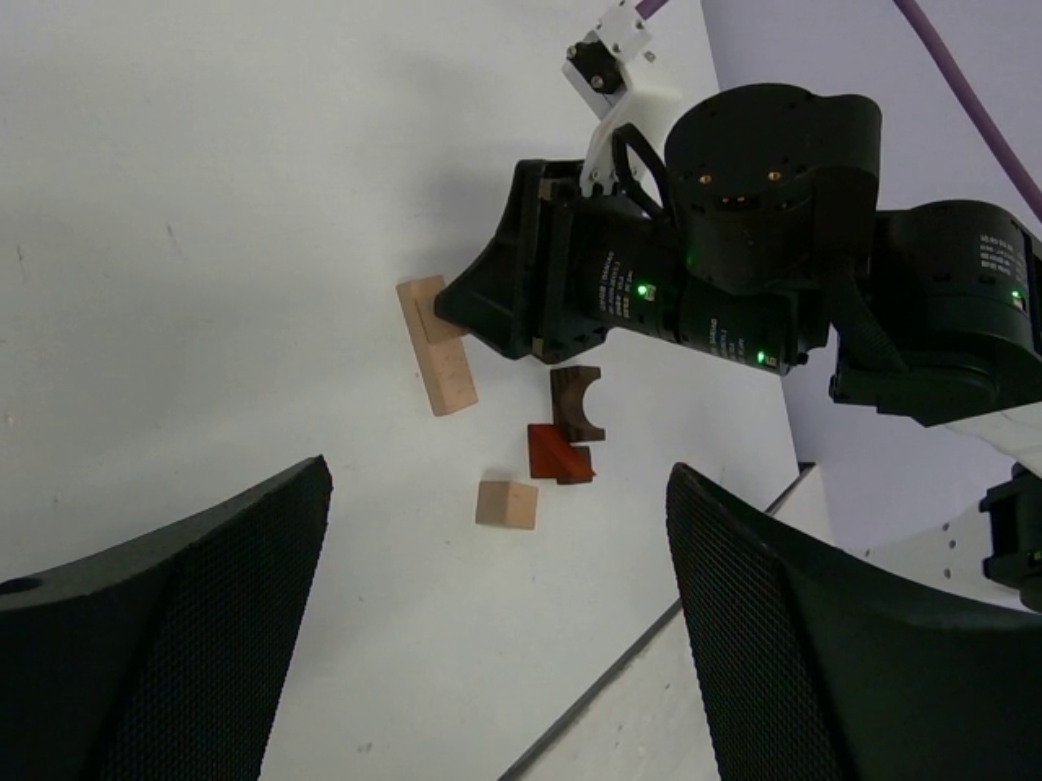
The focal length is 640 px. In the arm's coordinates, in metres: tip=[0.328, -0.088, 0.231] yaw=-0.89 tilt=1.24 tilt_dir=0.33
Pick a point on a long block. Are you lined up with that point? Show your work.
Long block: at (437, 366)
Spot straight below the gripper: (174, 495)
Error right in the picture ≈ 0.143 m
Error up in the picture ≈ 0.090 m
Picture right, in the arm's axes = (cos(yaw), sin(yaw)) = (cos(-0.89), sin(-0.89)) = (0.629, -0.777)
Picture up, in the arm's axes = (-sin(yaw), cos(yaw)) = (0.777, 0.629)
Move = error right * picture right + error up * picture up = 0.143 * (0.629, -0.777) + 0.090 * (0.777, 0.629) = (0.160, -0.055) m
Target = tip + move = (0.328, -0.088) + (0.160, -0.055) = (0.488, -0.143) m
Distance to move = sqrt(0.160^2 + (-0.055)^2) = 0.169 m
Lined up (within 0.02 m)? 0.169 >= 0.02, so no
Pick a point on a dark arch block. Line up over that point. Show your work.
Dark arch block: at (578, 402)
Spot straight below the gripper: (174, 495)
Error right in the picture ≈ 0.291 m
Error up in the picture ≈ 0.090 m
Picture right, in the arm's axes = (cos(yaw), sin(yaw)) = (cos(-0.89), sin(-0.89)) = (0.629, -0.777)
Picture up, in the arm's axes = (-sin(yaw), cos(yaw)) = (0.777, 0.629)
Move = error right * picture right + error up * picture up = 0.291 * (0.629, -0.777) + 0.090 * (0.777, 0.629) = (0.253, -0.169) m
Target = tip + move = (0.328, -0.088) + (0.253, -0.169) = (0.581, -0.257) m
Distance to move = sqrt(0.253^2 + (-0.169)^2) = 0.304 m
Lined up to begin with (within 0.02 m)? 0.304 >= 0.02, so no
